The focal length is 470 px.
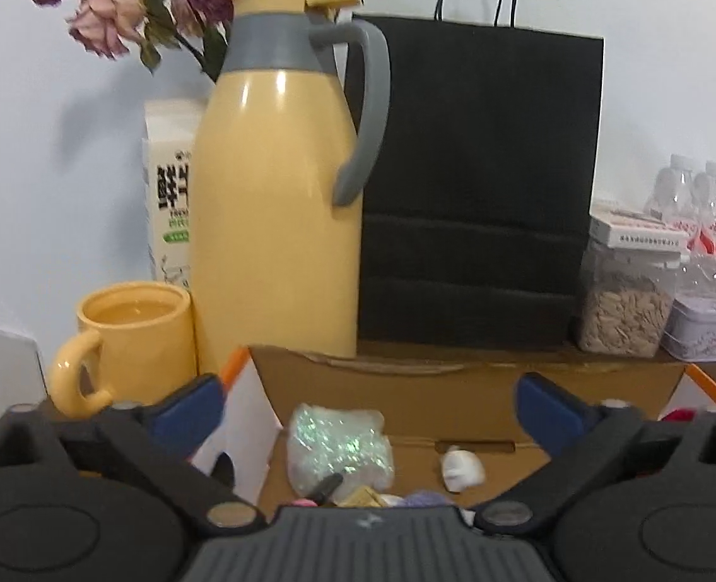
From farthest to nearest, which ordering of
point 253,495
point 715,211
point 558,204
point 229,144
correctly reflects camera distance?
point 715,211, point 558,204, point 229,144, point 253,495

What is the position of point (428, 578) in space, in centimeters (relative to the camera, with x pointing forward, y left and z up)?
(4.9, -0.8, -3.5)

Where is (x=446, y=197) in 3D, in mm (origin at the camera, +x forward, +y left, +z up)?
(447, -86, 90)

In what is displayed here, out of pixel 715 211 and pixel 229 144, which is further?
pixel 715 211

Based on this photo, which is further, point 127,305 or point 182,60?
point 182,60

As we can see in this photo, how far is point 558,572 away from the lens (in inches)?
1.88

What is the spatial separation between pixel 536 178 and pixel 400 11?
258 mm

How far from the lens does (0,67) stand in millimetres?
552

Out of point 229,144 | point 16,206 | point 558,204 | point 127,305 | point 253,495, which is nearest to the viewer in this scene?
point 253,495

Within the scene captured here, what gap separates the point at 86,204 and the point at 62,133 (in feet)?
0.39

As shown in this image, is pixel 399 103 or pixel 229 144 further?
pixel 399 103

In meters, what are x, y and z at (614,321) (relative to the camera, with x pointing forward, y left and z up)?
(0.446, -0.270, -0.036)

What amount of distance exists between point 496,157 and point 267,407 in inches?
12.07

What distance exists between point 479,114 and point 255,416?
13.10 inches

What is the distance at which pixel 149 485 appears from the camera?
0.225ft

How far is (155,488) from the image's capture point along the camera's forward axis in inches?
2.64

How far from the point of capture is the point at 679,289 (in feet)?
1.60

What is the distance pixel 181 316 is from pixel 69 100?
47.4 centimetres

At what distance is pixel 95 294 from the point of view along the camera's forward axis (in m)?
0.35

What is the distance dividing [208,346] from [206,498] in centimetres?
30.9

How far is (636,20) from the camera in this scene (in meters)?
0.45

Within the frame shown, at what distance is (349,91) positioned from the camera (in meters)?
0.43

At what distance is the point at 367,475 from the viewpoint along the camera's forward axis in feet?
0.77
